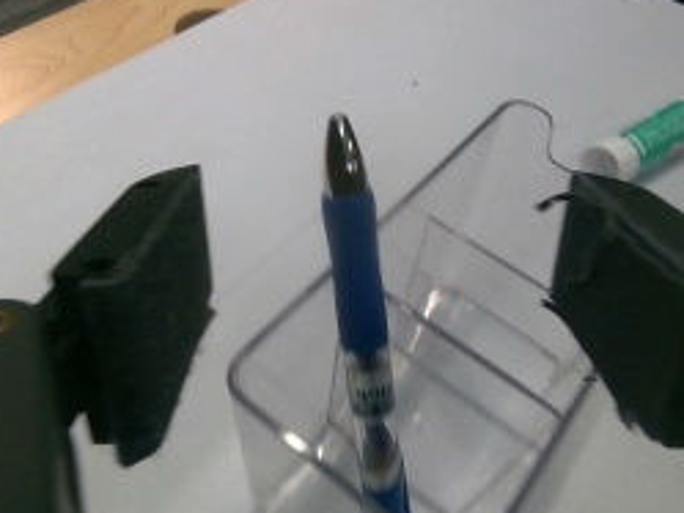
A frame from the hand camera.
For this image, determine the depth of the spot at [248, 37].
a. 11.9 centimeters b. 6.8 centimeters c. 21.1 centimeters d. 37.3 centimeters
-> d. 37.3 centimeters
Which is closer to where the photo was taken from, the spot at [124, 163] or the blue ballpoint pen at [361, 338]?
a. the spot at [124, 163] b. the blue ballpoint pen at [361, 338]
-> b. the blue ballpoint pen at [361, 338]
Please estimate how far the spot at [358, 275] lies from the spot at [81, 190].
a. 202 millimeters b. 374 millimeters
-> a. 202 millimeters
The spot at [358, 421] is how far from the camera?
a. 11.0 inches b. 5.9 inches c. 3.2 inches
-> b. 5.9 inches
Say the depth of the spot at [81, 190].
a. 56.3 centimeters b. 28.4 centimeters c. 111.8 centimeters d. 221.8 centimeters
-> b. 28.4 centimeters
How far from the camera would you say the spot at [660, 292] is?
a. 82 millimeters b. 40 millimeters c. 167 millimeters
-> a. 82 millimeters
